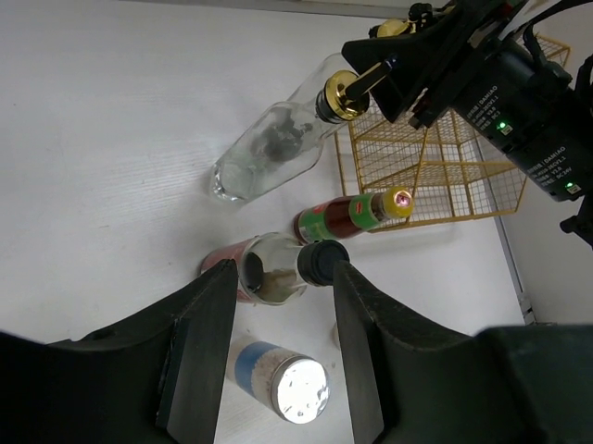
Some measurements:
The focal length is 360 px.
<question>camera to the spot at pixel (94, 155) distance pls</question>
<answer>406 mm</answer>
<question>camera to the spot at pixel (458, 107) distance pls</question>
<answer>260 mm</answer>
<question>camera to the spot at pixel (447, 280) distance pls</question>
<answer>660 mm</answer>
<question>camera to the spot at pixel (341, 413) distance pls</question>
<answer>513 mm</answer>
